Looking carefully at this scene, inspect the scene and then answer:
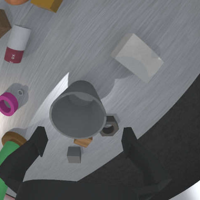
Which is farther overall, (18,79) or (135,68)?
(18,79)

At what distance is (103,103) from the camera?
0.239 meters

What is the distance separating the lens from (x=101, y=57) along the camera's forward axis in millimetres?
199

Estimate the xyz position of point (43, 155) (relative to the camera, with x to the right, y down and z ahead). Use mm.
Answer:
(-159, 159, 304)

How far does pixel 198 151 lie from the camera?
1.458 meters

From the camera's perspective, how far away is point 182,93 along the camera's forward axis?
0.241 m

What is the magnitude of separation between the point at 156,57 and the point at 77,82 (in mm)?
127

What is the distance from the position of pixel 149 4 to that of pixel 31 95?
0.922 ft

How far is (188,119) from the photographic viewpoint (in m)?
1.102

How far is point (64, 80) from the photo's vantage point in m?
0.213

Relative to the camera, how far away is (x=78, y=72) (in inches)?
8.20

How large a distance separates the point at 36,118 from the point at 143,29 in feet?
0.909

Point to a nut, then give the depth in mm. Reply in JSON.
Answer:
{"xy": [111, 128], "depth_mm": 258}

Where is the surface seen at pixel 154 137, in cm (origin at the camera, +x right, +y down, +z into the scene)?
(56.5, 38.1, 116.3)

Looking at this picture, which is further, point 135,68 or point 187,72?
point 187,72

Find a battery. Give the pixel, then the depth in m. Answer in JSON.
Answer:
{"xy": [17, 43], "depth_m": 0.148}

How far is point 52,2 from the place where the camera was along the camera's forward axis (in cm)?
12.5

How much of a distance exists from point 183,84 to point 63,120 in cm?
25.5

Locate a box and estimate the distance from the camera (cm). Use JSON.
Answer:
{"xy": [137, 57], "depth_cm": 15.9}

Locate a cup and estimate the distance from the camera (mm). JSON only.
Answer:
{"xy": [78, 112], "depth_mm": 219}

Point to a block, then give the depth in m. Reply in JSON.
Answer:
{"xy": [74, 154], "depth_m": 0.267}
